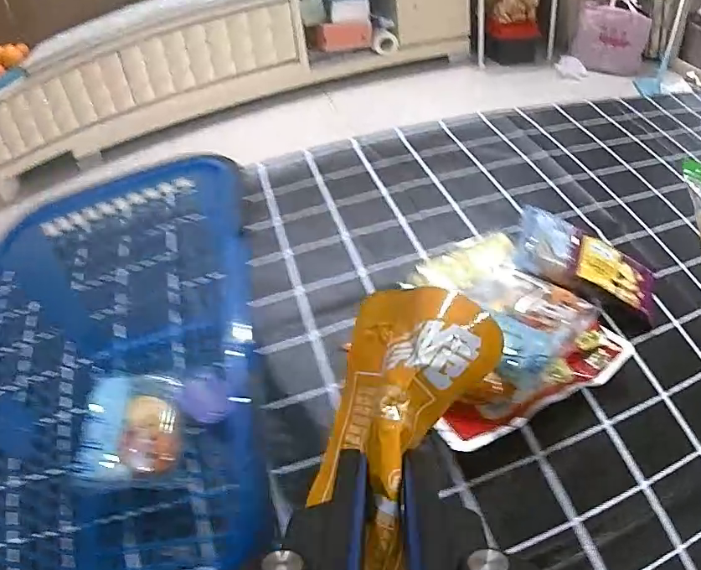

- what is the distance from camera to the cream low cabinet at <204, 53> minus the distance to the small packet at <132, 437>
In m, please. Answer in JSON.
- {"value_m": 1.2}
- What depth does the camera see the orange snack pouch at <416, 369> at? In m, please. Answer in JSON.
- {"value_m": 0.1}
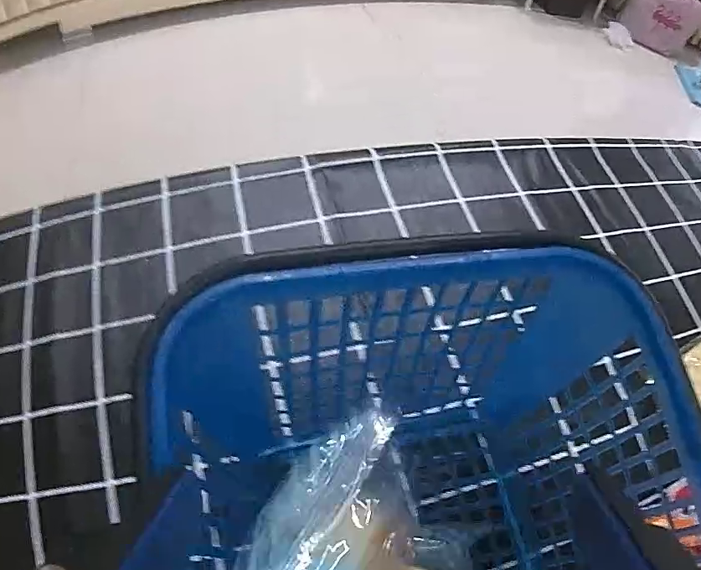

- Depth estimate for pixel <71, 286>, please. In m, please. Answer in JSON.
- {"value_m": 0.3}
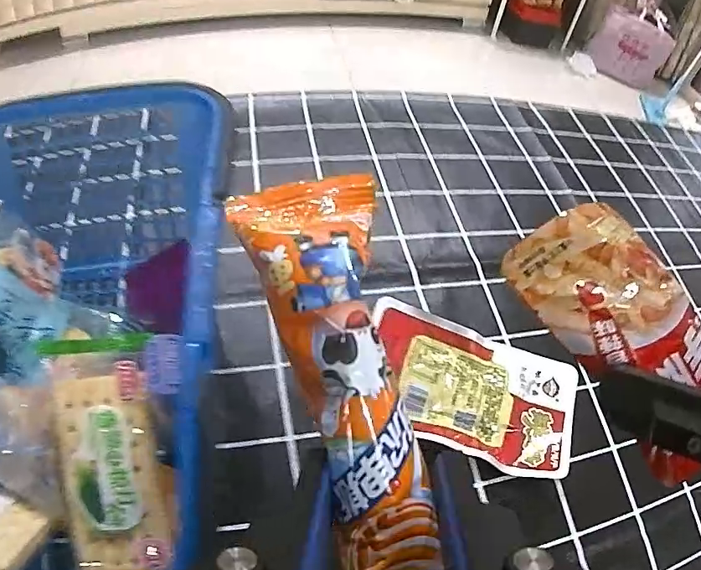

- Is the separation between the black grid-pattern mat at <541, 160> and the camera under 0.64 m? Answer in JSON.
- {"value": true}
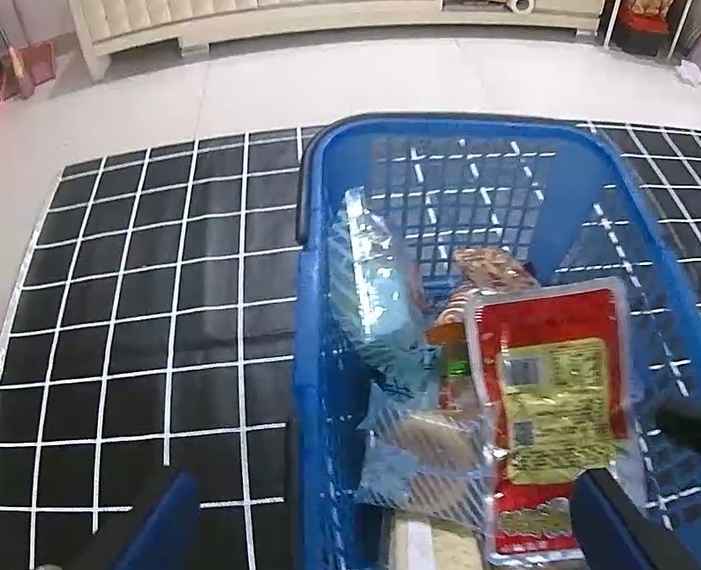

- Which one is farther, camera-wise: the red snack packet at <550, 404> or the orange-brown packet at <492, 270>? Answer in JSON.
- {"value": "orange-brown packet"}
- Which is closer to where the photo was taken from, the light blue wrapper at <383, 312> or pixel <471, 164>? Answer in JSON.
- {"value": "light blue wrapper at <383, 312>"}
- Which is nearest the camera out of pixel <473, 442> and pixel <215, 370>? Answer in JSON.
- {"value": "pixel <473, 442>"}
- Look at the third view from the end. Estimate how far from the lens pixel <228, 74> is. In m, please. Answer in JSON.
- {"value_m": 1.1}
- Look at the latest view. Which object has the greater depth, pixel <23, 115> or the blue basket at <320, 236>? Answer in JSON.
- {"value": "pixel <23, 115>"}
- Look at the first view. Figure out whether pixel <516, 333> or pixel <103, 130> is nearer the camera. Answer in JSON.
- {"value": "pixel <516, 333>"}
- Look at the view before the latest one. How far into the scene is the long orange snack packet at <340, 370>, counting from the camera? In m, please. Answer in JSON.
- {"value_m": 0.1}
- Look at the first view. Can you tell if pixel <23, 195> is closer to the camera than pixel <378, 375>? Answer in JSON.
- {"value": false}
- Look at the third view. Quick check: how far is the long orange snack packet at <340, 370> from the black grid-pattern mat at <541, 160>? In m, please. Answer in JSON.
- {"value_m": 0.4}
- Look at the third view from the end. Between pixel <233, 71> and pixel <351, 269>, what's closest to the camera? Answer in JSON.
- {"value": "pixel <351, 269>"}
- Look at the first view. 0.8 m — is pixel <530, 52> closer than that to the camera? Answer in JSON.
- {"value": false}
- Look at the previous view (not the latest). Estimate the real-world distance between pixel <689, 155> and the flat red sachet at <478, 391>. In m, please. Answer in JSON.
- {"value_m": 0.5}
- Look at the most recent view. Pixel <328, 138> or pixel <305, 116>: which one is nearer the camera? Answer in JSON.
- {"value": "pixel <328, 138>"}
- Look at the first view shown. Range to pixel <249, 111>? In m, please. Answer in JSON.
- {"value_m": 1.6}
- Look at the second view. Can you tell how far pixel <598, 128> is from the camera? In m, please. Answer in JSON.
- {"value_m": 1.2}
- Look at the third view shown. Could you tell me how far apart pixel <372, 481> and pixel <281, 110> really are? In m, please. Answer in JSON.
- {"value_m": 0.4}
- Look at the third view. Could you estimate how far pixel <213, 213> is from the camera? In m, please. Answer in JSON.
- {"value_m": 0.2}
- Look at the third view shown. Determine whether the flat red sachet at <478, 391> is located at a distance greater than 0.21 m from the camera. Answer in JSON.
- {"value": true}
